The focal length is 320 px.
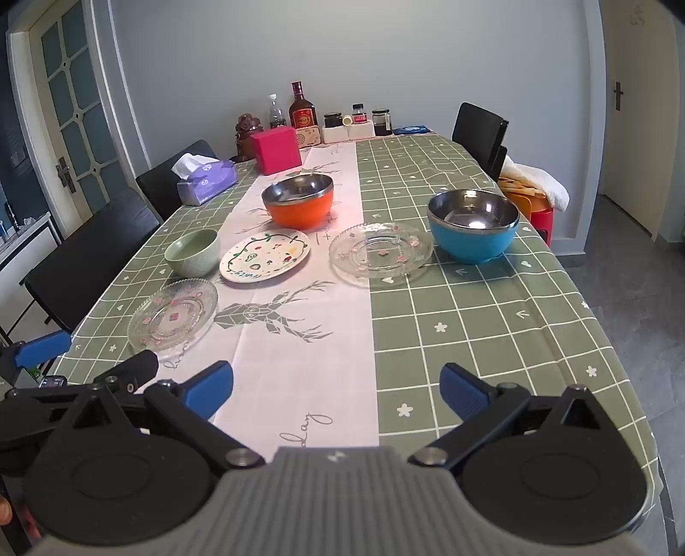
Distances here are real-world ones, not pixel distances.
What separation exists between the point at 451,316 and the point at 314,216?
11.66 inches

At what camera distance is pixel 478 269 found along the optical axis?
0.401 metres

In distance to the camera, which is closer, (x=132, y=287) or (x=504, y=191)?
(x=132, y=287)

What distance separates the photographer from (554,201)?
920mm

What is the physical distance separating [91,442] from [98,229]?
2.448 ft

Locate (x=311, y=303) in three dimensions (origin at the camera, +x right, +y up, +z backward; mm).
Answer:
(-32, -20, -400)

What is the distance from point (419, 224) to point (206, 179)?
1.945 ft

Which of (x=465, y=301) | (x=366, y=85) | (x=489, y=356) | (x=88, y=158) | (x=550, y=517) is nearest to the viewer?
(x=550, y=517)

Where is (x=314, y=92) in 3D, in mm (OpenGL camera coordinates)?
(-88, 747, -1060)

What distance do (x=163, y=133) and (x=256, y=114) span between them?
18.00 inches

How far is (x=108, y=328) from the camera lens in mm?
425

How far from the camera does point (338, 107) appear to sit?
43.01 inches

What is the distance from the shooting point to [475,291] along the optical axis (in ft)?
1.203

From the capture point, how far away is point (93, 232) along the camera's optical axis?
0.565 metres

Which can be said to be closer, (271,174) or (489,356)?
(489,356)

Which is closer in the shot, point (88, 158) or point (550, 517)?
point (550, 517)

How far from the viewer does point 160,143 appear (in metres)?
1.191

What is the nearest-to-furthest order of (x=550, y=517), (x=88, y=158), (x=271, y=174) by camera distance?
(x=550, y=517)
(x=271, y=174)
(x=88, y=158)

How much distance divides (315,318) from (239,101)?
43.81 inches

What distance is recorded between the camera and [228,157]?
1224 millimetres

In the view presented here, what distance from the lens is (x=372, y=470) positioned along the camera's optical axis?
0.176 feet

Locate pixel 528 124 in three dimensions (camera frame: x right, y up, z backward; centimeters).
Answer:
(81.0, 69.6, -105.4)

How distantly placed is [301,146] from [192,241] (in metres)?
0.733
